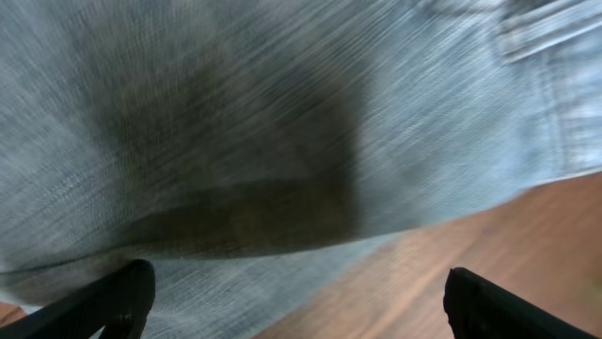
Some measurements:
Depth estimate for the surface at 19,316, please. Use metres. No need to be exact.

That's 0.15m.

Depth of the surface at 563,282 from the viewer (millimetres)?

214mm from the camera.

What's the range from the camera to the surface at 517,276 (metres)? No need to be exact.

Maybe 0.20m.

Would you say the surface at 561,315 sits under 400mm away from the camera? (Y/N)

Y.

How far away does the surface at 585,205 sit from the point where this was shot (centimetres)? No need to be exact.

Around 20cm.

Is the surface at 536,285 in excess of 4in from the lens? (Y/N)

Y.

